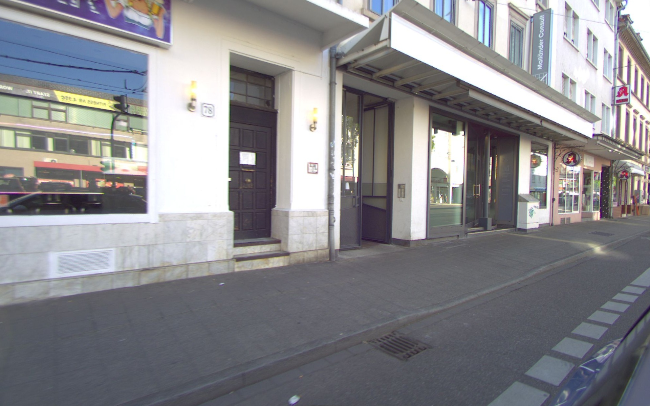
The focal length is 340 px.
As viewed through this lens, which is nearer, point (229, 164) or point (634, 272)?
point (229, 164)

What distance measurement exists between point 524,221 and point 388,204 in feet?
21.6

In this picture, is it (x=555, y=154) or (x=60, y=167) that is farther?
(x=555, y=154)

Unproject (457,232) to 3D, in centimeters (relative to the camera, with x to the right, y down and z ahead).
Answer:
(387, 91, 948)

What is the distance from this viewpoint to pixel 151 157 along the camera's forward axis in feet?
15.0

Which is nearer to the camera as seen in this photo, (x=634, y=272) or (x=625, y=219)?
(x=634, y=272)

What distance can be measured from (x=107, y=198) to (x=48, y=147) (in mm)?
825

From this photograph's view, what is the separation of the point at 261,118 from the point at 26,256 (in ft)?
12.7

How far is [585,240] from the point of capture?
10608mm

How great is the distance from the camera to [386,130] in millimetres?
8922

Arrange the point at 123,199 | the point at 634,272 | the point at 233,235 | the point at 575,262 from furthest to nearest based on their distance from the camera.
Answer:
the point at 575,262
the point at 634,272
the point at 233,235
the point at 123,199

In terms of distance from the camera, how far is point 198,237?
4.99 m

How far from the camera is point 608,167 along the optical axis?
68.7 ft

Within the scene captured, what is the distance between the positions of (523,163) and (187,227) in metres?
12.1

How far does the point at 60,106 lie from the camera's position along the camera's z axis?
27.6 feet

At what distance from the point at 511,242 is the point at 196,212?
27.5ft

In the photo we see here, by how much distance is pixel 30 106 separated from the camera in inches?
321

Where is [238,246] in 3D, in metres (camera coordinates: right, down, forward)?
(-1.38, 0.76, 5.61)

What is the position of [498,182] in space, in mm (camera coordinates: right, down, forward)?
(6631, -600, 12506)

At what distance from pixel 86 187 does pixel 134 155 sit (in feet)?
2.25

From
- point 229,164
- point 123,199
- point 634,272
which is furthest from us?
point 634,272

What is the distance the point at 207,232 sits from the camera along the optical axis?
199 inches

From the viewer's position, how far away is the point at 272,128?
6333mm
